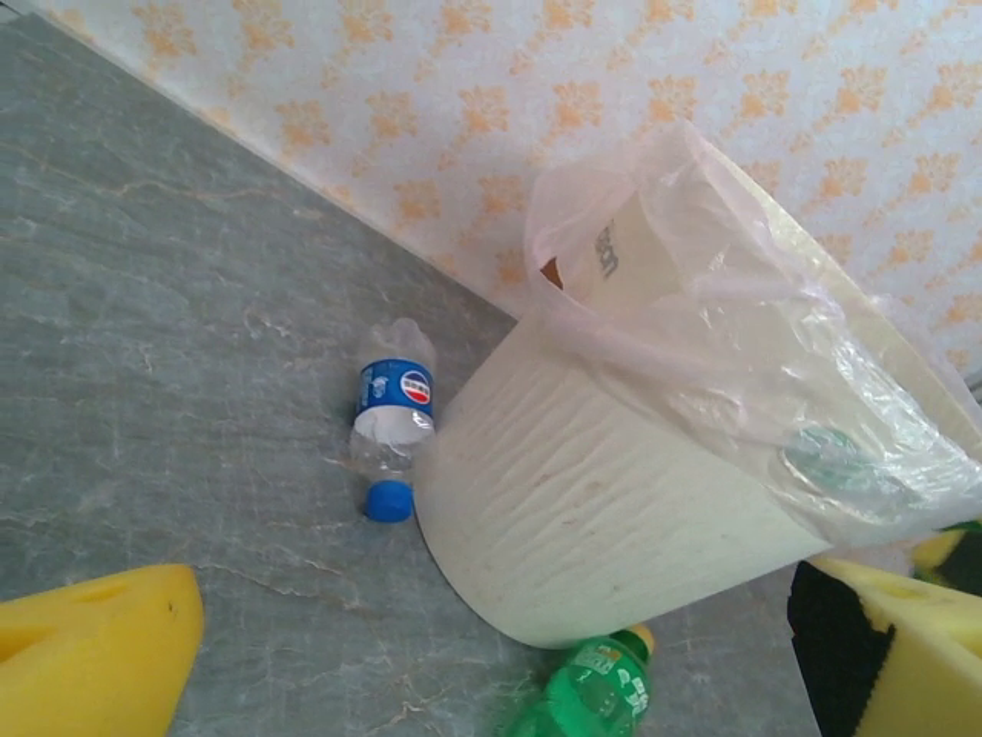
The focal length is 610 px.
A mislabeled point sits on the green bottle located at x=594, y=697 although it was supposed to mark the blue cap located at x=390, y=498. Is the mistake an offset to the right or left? right
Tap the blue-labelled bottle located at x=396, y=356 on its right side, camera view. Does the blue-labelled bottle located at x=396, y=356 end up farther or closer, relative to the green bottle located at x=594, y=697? farther
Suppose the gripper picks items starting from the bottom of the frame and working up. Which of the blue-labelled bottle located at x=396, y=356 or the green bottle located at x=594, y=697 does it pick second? the blue-labelled bottle
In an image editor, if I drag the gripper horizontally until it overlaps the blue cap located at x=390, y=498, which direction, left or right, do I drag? left
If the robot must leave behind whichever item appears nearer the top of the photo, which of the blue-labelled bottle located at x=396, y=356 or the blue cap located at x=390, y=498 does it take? the blue cap
